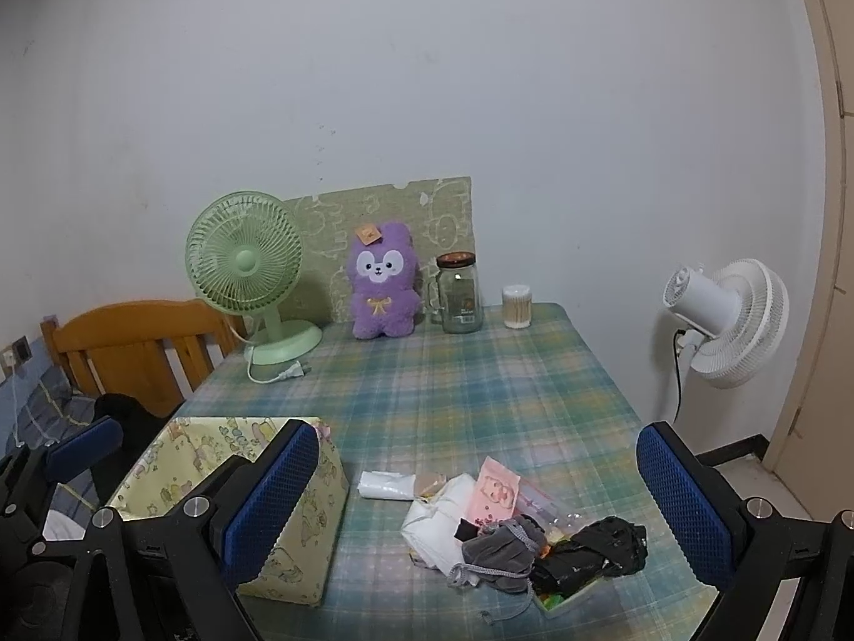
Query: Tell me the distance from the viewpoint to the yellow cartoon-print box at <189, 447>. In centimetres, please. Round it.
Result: The yellow cartoon-print box at <189, 447> sits about 33 centimetres away.
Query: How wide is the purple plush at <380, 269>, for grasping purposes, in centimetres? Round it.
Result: Around 12 centimetres across.
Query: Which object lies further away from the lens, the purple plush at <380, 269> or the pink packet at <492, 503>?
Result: The purple plush.
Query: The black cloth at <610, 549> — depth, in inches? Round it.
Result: I'd say 9 inches.
